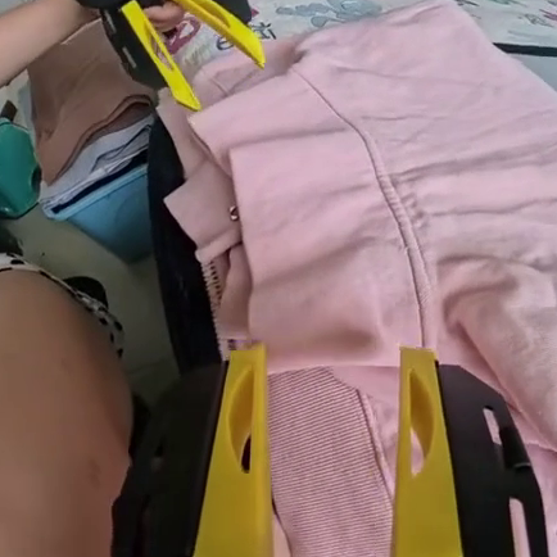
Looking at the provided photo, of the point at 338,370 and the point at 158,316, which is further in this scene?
the point at 158,316

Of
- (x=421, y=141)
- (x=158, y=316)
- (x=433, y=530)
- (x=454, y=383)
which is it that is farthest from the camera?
(x=158, y=316)

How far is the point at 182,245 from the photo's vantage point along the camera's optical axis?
0.33 metres

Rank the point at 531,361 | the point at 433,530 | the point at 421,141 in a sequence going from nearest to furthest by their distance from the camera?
the point at 433,530
the point at 531,361
the point at 421,141

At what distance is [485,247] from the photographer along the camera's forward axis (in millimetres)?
225

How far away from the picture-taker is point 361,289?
0.705ft

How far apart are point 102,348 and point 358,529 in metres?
0.28

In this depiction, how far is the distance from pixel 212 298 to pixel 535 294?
237 millimetres

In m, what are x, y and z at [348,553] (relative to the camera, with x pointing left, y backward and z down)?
(-0.039, -0.177, 0.169)

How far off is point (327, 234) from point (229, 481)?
194mm

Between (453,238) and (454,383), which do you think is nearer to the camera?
(454,383)

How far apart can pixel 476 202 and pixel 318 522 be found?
0.850 feet

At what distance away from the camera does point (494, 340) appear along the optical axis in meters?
0.17

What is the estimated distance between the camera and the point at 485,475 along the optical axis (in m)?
0.06

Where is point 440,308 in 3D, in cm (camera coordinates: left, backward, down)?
(-9.8, -20.4, 1.6)

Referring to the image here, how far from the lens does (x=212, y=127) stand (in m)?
0.31

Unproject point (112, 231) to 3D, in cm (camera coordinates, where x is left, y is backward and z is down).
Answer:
(41.6, -87.8, -13.0)

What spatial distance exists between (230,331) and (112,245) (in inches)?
30.99

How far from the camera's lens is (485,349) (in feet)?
0.57

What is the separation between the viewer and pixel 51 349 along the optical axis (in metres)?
0.27

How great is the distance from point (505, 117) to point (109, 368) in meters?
0.45

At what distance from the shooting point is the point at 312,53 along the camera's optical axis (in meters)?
0.36
